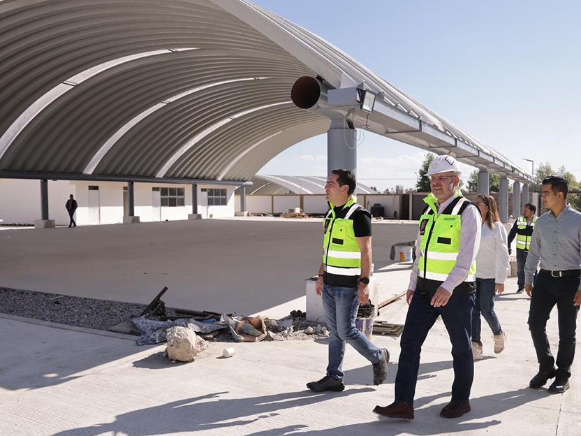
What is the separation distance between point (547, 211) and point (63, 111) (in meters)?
26.7

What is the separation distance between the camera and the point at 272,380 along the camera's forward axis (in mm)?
5412

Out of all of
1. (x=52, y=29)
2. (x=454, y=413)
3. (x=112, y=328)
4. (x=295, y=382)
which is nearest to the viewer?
(x=454, y=413)

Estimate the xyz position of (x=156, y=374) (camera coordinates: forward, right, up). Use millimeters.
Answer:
(5545, -1342, -1564)

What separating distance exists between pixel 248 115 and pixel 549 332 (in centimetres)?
3250

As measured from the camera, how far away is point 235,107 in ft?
115

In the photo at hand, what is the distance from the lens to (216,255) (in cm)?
1716

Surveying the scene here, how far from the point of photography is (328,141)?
903 centimetres

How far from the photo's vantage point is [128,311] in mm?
8671

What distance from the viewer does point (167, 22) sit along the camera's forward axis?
18.6m

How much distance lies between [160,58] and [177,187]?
22.2 m

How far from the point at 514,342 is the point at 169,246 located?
1472 cm

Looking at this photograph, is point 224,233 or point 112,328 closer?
point 112,328

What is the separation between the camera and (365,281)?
4.87 meters

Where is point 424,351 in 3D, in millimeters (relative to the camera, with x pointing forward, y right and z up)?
(6525, 1546, -1542)

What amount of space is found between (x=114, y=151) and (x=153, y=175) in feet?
17.8

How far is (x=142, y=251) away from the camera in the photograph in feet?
59.1

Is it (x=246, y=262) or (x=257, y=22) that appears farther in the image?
(x=246, y=262)

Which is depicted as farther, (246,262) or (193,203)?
(193,203)

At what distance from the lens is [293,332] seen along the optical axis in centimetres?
732

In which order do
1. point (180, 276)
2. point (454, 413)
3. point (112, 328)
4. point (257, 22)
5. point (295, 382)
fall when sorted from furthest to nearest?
point (180, 276) > point (257, 22) > point (112, 328) > point (295, 382) > point (454, 413)

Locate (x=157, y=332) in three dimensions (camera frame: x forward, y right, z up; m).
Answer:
(6.95, -1.66, -1.42)

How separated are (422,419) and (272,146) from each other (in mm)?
44248
